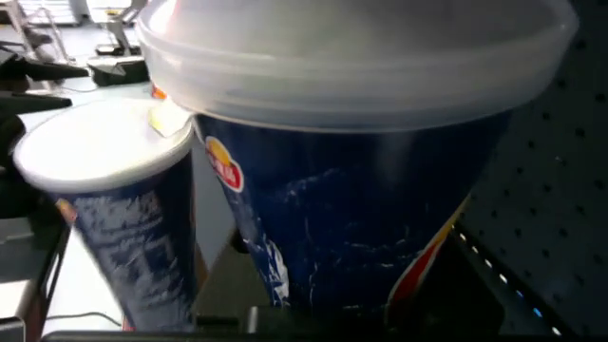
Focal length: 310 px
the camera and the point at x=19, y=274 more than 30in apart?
No
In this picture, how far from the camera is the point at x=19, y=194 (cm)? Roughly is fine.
45cm
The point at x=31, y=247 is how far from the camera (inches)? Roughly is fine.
17in
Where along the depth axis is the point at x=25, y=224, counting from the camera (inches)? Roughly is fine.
18in
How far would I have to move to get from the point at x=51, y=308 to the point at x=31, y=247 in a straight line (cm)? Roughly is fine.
9cm
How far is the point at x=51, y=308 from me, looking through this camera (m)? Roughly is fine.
0.41m
